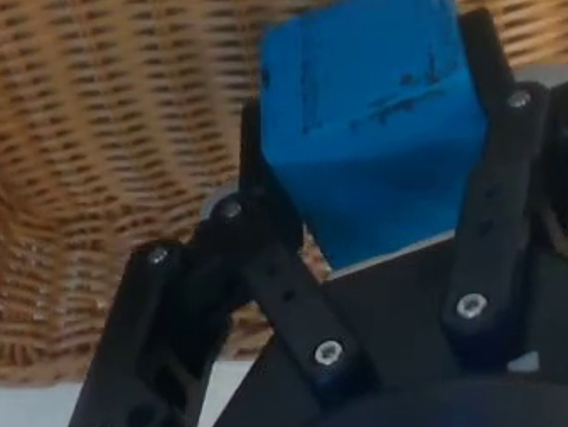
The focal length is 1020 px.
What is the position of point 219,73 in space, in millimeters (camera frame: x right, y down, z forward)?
(-21, -45, 330)

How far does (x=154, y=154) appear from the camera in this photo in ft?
1.161

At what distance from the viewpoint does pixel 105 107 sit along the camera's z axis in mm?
340

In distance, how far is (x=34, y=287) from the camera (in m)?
0.366

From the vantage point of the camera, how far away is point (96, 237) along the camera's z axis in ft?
1.225

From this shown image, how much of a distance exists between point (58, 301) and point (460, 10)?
0.558ft

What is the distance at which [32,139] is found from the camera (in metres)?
0.350

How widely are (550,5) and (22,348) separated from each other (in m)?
0.207

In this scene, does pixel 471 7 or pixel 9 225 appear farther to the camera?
pixel 9 225

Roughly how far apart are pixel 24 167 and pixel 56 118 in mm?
25

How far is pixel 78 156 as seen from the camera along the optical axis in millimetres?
356

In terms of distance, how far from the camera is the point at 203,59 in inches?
12.87

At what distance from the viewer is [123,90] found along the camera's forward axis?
1.103 ft

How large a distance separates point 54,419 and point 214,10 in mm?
247

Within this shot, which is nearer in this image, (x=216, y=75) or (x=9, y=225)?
(x=216, y=75)

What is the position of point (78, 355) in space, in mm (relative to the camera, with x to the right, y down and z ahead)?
(-71, 49, 351)
